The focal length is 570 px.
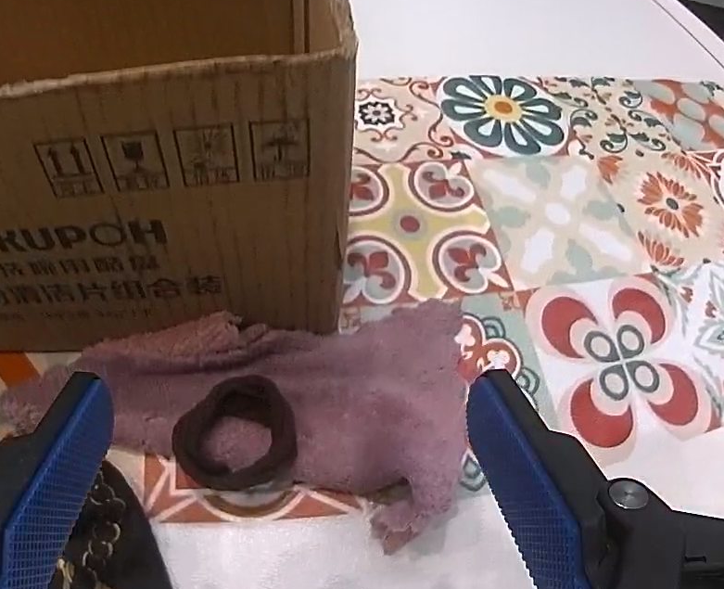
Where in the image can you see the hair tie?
(234, 435)

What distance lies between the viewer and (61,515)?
0.283ft

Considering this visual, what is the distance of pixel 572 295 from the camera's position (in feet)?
0.956

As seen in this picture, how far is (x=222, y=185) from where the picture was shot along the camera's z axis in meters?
0.170

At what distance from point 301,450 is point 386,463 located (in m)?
0.036

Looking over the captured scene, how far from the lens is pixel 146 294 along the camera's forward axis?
0.213 m

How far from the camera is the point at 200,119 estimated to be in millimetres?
147

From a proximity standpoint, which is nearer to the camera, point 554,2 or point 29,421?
point 29,421

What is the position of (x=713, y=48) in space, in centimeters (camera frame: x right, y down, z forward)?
(38.1, -23.9, 47.9)

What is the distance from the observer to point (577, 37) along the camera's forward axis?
0.459m

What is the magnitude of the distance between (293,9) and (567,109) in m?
0.226

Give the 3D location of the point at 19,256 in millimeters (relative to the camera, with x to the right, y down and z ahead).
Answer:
(-125, -11, 182)

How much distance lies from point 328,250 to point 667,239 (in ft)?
0.764

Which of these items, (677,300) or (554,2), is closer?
(677,300)

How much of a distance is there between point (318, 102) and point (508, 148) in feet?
0.773

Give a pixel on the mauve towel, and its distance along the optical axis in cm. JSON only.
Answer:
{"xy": [336, 384], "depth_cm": 24.2}

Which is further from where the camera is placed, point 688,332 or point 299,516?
point 688,332

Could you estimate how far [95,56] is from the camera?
26.6 cm

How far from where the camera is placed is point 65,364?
23.2cm
